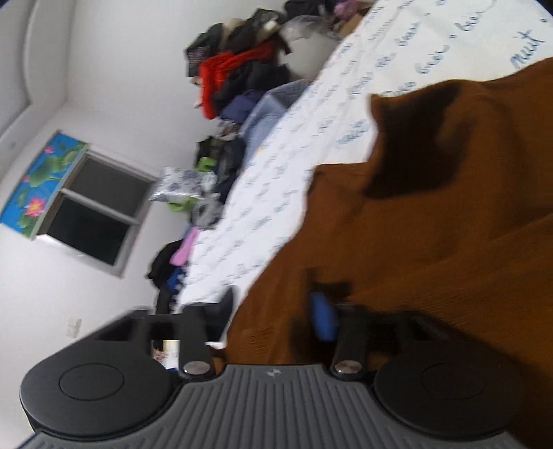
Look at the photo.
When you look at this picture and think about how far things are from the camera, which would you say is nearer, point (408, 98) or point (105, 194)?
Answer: point (408, 98)
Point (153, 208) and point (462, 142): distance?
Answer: 2.62 metres
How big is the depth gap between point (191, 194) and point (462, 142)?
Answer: 2.12 metres
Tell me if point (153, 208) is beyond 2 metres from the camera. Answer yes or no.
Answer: yes
